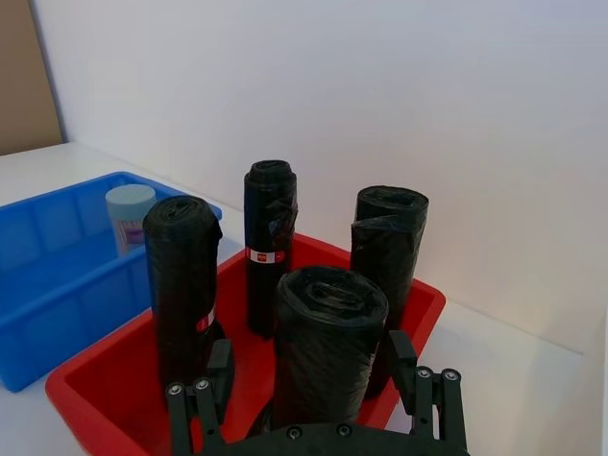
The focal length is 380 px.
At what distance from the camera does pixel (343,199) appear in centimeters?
45.1 cm.
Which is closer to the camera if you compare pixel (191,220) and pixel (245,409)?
Pixel (191,220).
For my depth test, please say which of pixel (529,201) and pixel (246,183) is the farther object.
Pixel (529,201).
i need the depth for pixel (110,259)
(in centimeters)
43.8 cm.
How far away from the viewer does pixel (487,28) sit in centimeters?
30.8 cm.
